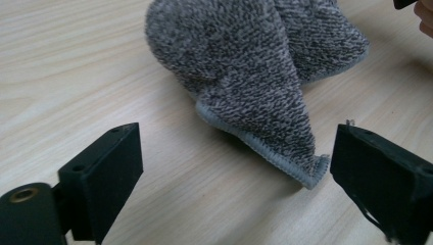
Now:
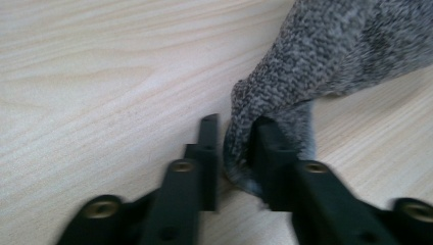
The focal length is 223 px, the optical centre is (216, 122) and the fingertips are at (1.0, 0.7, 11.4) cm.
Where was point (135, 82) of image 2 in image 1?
[12, 113]
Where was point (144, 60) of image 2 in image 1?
[26, 91]
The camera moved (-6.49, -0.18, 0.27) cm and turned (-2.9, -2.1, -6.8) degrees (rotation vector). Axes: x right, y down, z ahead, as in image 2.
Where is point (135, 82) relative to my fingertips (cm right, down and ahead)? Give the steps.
In image 1: (12, 113)
Lens distortion: small
Corrected for the turn = (12, 113) rotated by (2.9, 2.1, 6.8) degrees = (28, 79)
Shift in x = 28 - 135 = -107 px
Pixels from centre = 28 - 216 = -188 px
Depth = (focal length × move right - pixels from centre × move ahead) / shift = (223 × (-6.49) - (-188) × 0.27) / (-107) = (-1447.27 - (-50.76)) / (-107) = -1396.51 / (-107) = 13.1 cm
Right of the camera = (x - centre x) × depth / focal length = (135 - 216) × 13.1 / 223 = -4.8 cm
Down from the camera = (y - centre y) × depth / focal length = (82 - 122) × 13.1 / 223 = -2.3 cm
Offset = (right, down, depth) - fingertips = (-4.8, -2.3, 13.1) - (1.0, 0.7, 11.4) = (-5.8, -3.0, 1.7) cm
Between the fingers? no
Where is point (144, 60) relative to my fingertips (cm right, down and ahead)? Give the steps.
In image 1: (26, 91)
Lens distortion: small
Corrected for the turn = (26, 91) rotated by (2.9, 2.1, 6.8) degrees = (43, 59)
Shift in x = 43 - 144 = -101 px
Pixels from centre = 43 - 216 = -173 px
Depth = (focal length × move right - pixels from centre × move ahead) / shift = (223 × (-6.49) - (-173) × 0.27) / (-101) = (-1447.27 - (-46.71)) / (-101) = -1400.56 / (-101) = 13.9 cm
Right of the camera = (x - centre x) × depth / focal length = (144 - 216) × 13.9 / 223 = -4.5 cm
Down from the camera = (y - centre y) × depth / focal length = (60 - 122) × 13.9 / 223 = -3.9 cm
Offset = (right, down, depth) - fingertips = (-4.5, -3.9, 13.9) - (1.0, 0.7, 11.4) = (-5.5, -4.6, 2.5) cm
Between the fingers? no
